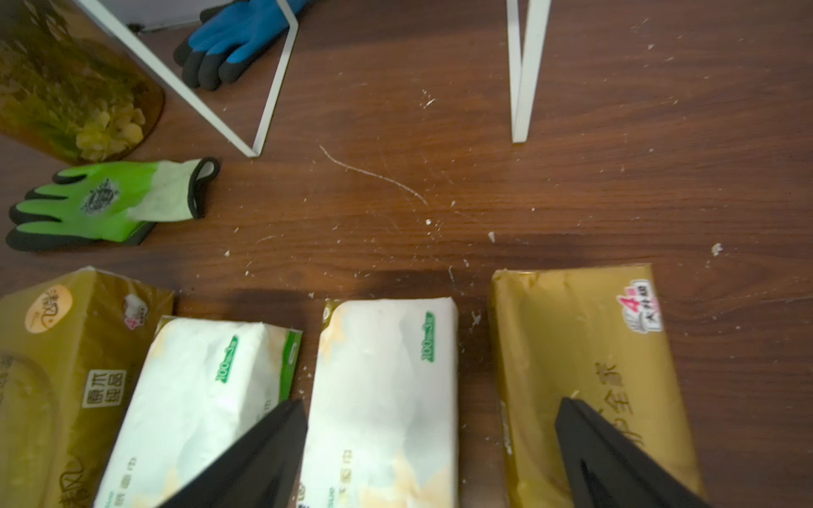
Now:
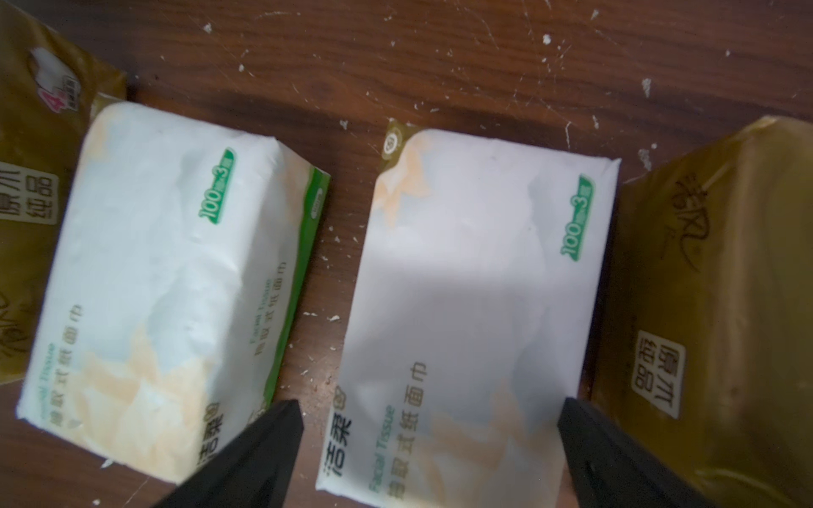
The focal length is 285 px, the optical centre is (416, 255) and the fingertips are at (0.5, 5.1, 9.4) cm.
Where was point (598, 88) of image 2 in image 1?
[464, 243]
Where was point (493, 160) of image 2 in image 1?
[379, 312]
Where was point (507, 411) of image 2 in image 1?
[404, 473]
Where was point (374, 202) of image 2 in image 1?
[319, 349]
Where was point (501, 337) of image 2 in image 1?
[393, 421]
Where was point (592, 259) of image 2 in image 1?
[443, 358]
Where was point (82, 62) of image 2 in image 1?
[150, 294]
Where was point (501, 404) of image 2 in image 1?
[399, 468]
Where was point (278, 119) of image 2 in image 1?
[269, 300]
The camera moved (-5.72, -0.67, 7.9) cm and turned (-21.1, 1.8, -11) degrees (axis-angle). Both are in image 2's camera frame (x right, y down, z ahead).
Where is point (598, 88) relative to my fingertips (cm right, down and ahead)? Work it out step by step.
In image 1: (464, 243)
Lens distortion: small
With the camera's turn undone = (464, 243) rotated by (21.1, -1.8, 11) degrees = (471, 142)
Shift in x = 471 - 598 = -127 px
Pixels from centre = 471 - 416 = 55 px
Depth = (focal length × move right - pixels from centre × move ahead) / shift = (285 × (-5.72) - 55 × 7.9) / (-127) = (-1630.2 - 434.5) / (-127) = -2064.7 / (-127) = 16.3 cm
Right of the camera ≈ 10.4 cm
Down from the camera ≈ -8.9 cm
From the fingertips = (right, down, depth) - fingertips = (10.4, -8.9, 16.3) - (0.5, 5.1, 9.4) = (9.9, -14.0, 6.9) cm
Would closing now pinch that exact spot? no
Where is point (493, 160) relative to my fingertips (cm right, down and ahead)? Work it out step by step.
In image 1: (379, 312)
Lens distortion: small
With the camera's turn undone = (379, 312) rotated by (21.1, -1.8, 11) degrees = (370, 197)
Shift in x = 370 - 493 = -123 px
Pixels from centre = 370 - 416 = -46 px
Depth = (focal length × move right - pixels from centre × move ahead) / shift = (285 × (-5.72) - (-46) × 7.9) / (-123) = (-1630.2 - (-363.4)) / (-123) = -1266.8 / (-123) = 10.3 cm
Right of the camera ≈ 2.8 cm
Down from the camera ≈ -3.2 cm
From the fingertips = (right, down, depth) - fingertips = (2.8, -3.2, 10.3) - (0.5, 5.1, 9.4) = (2.3, -8.3, 0.9) cm
Would closing now pinch that exact spot? no
